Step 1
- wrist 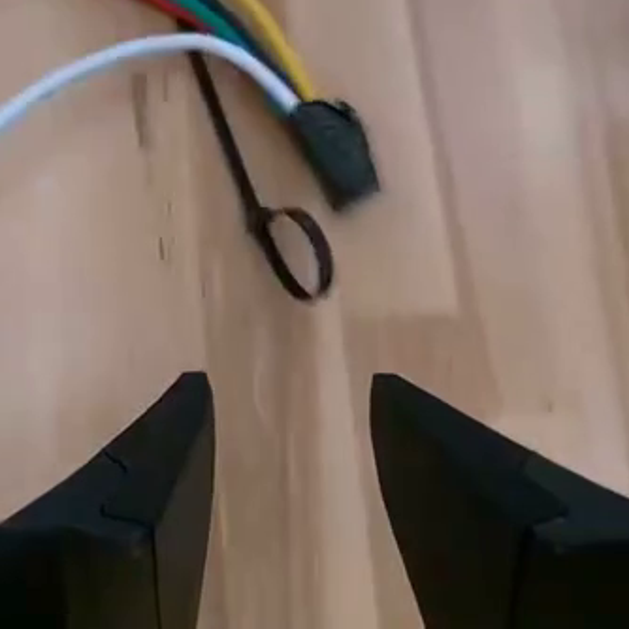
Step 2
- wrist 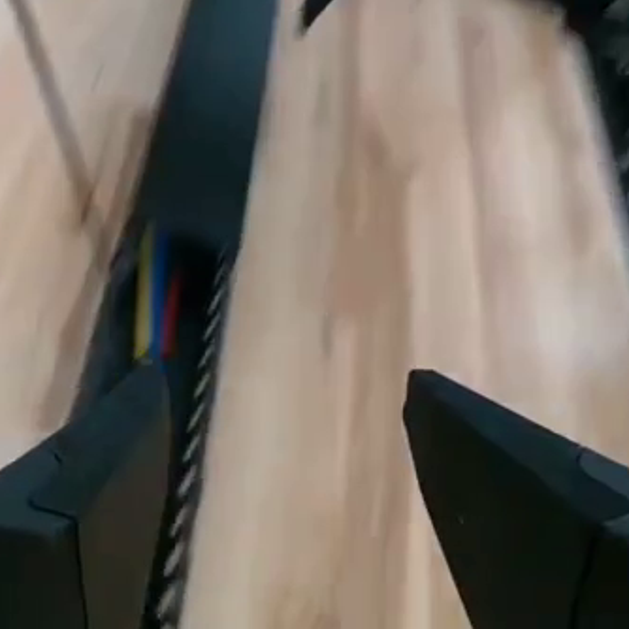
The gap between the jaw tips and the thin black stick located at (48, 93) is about 286 millimeters.
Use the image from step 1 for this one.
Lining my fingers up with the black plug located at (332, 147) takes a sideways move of 18 millimeters to the right.
